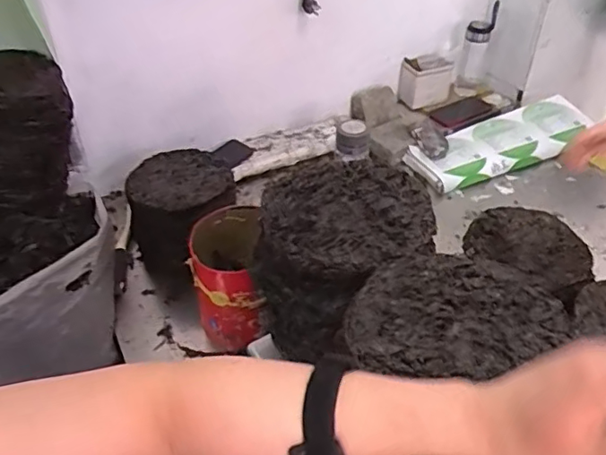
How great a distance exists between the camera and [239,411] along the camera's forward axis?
0.35m

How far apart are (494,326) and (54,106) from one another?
803 mm

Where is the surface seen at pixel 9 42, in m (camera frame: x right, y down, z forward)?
(-0.538, -0.339, 1.023)

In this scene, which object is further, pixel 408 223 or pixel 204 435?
pixel 408 223

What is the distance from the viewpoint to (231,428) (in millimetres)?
350

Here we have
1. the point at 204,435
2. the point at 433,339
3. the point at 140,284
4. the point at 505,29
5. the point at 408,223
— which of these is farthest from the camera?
the point at 505,29

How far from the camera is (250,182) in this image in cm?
125.2

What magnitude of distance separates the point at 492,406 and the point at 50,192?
0.92 m

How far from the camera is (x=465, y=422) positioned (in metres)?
0.32

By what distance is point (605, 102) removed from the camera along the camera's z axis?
1.62 meters

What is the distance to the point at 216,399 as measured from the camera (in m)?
0.36

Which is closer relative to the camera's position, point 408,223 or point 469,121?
point 408,223

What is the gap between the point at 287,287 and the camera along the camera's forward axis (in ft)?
2.01

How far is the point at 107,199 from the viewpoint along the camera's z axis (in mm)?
1228

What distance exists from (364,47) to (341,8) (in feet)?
0.44

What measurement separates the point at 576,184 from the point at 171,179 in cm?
89.3

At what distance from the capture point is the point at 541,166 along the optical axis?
1296 millimetres

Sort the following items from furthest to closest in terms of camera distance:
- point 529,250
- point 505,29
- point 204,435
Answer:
point 505,29 → point 529,250 → point 204,435

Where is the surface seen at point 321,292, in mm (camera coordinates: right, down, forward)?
(20, 71, 607)

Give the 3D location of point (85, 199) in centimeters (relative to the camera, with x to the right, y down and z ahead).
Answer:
(-41.8, -5.4, 107.3)

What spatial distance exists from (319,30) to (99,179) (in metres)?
0.58

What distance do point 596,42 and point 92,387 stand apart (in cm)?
156.4

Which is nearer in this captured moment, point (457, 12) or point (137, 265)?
point (137, 265)
